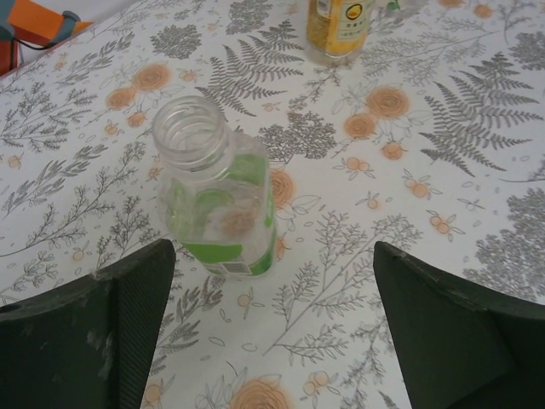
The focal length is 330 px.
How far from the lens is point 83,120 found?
13.67 inches

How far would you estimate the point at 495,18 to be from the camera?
1.196 ft

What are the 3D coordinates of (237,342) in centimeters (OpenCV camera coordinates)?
(-2.4, 10.1, 24.5)

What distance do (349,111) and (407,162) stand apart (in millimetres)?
76

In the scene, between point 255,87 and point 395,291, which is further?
point 255,87

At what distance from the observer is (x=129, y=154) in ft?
1.06

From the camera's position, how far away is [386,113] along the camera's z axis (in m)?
0.32

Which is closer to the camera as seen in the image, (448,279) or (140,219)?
(448,279)

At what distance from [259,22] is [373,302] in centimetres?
33.3

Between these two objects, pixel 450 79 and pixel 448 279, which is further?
pixel 450 79

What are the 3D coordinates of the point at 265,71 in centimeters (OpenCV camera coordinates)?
(-0.4, -14.4, 35.7)

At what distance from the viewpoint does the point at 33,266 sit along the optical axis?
0.927 feet

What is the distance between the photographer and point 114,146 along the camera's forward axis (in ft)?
1.08

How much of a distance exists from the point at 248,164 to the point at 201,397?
17.1 centimetres

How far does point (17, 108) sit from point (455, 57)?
0.47 metres

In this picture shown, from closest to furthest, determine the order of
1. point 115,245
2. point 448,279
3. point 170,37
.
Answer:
point 448,279 < point 115,245 < point 170,37

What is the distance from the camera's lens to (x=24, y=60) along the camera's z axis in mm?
419

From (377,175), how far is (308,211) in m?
0.07

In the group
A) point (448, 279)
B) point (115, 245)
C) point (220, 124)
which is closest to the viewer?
point (448, 279)

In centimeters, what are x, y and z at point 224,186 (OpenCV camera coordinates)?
(-2.0, -0.9, 15.0)

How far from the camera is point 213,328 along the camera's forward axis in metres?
0.25

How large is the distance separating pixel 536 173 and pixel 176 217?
301mm

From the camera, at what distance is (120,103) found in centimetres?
35.3
